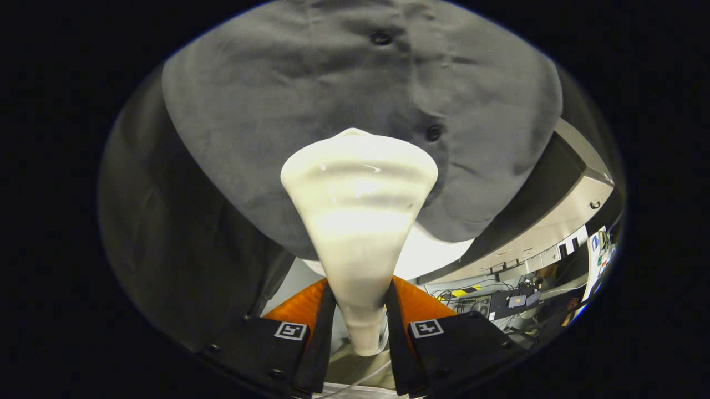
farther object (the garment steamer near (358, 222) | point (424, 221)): Point (424, 221)
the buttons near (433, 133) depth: 4.9 in
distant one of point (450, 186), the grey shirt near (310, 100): Point (450, 186)
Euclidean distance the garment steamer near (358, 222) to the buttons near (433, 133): 3.9 in
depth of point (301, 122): 5.0 in
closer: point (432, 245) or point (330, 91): Point (330, 91)
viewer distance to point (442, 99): 4.1 in
